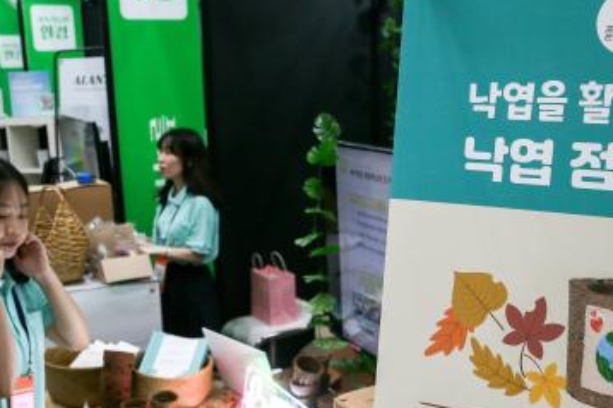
how long the woven basket at pixel x=62, y=237 in real life
Measure in centimeters. Round it. Say it as you would aloud. Thirty-three centimetres
hey which is further back, the id card on lanyard at pixel x=23, y=390 or the woven basket at pixel x=62, y=237 The woven basket
How distant is the id card on lanyard at pixel x=23, y=390 from the woven basket at pixel x=62, y=237 (centimeters)? Round it. Say it as you would aloud. One hundred forty-two centimetres
